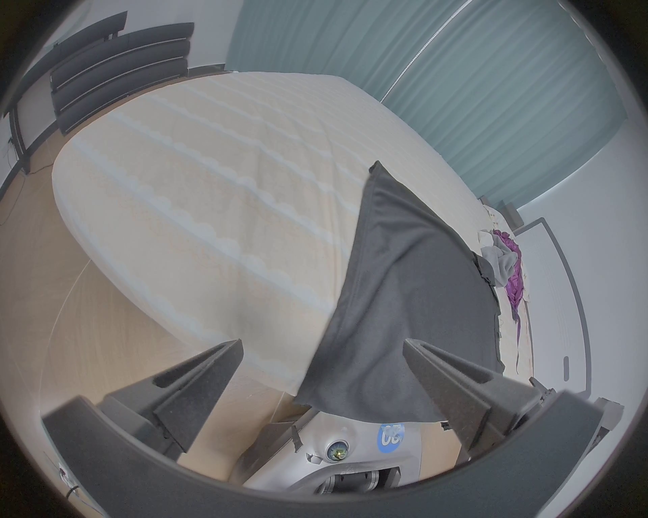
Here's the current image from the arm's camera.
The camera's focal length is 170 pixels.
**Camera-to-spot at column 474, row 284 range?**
Around 37.3 cm

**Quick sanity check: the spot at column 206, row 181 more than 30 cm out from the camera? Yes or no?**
No

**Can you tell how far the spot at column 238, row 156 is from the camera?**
Around 19.4 cm

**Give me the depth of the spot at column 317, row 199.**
Around 22.7 cm

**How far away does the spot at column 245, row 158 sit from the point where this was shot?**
Around 19.8 cm

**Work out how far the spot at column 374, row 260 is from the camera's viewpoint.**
Around 22.6 cm

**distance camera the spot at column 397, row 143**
Around 53.1 cm

